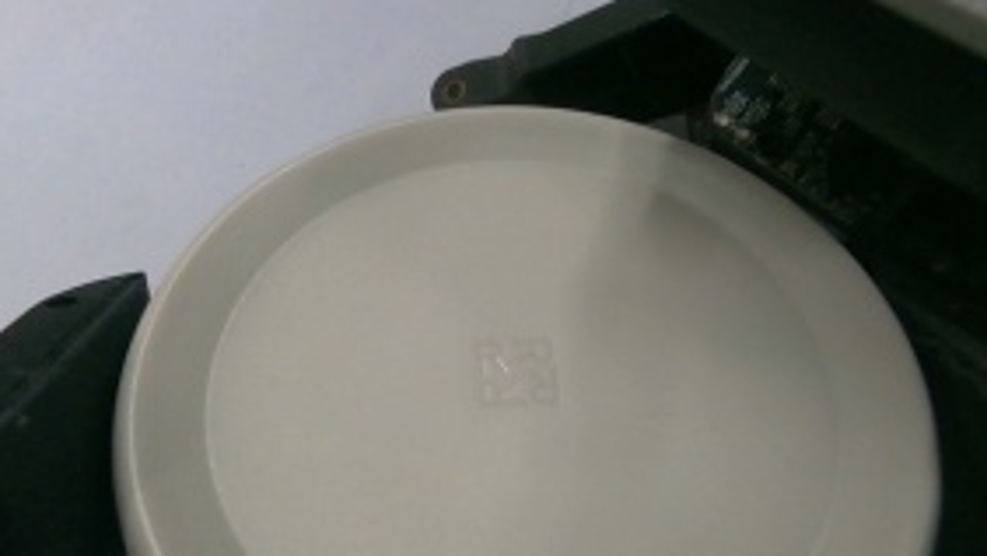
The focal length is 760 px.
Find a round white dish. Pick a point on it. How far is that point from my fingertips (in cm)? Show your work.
Where the fingertips would meet: at (488, 352), depth ≈ 10.8 cm
Round white dish: at (526, 445), depth ≈ 7.2 cm
Ahead = object depth - fingertip depth = 7.2 - 10.8 = -3.6 cm
Right of the fingertips ≈ 0.2 cm
Down from the fingertips ≈ 1.0 cm
Total distance = √(ahead² + right² + down²) = √((-3.6)² + 0.2² + 1.0²) = 3.7 cm
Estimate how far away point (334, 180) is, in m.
0.09
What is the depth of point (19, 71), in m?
0.34
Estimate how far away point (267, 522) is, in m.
0.07
